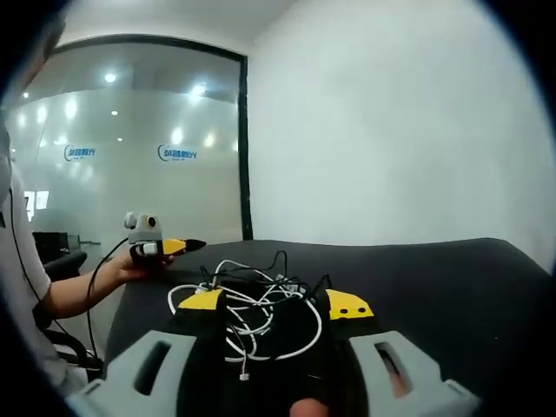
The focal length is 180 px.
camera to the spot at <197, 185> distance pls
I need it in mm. The depth is 992 millimetres.
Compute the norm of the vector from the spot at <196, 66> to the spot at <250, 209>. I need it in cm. Straight line: 117.4 centimetres.
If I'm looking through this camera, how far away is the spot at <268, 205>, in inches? Maybe 39.3 inches.
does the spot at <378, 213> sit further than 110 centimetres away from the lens No.
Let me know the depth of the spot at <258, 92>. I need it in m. Close to 1.067 metres.
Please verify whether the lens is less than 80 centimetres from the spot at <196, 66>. No.
